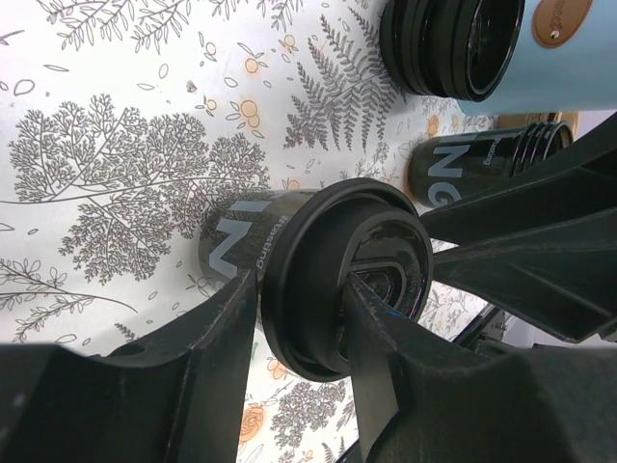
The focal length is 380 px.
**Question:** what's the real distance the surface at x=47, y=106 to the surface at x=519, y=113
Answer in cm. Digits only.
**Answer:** 39.1

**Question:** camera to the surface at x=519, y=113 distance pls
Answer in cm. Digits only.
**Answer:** 37.0

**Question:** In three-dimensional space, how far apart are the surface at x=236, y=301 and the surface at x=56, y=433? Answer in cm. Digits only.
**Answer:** 7.3

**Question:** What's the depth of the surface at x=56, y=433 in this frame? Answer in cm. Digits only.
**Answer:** 3.4

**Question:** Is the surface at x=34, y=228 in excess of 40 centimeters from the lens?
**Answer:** no

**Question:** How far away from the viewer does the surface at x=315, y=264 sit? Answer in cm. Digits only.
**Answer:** 13.5

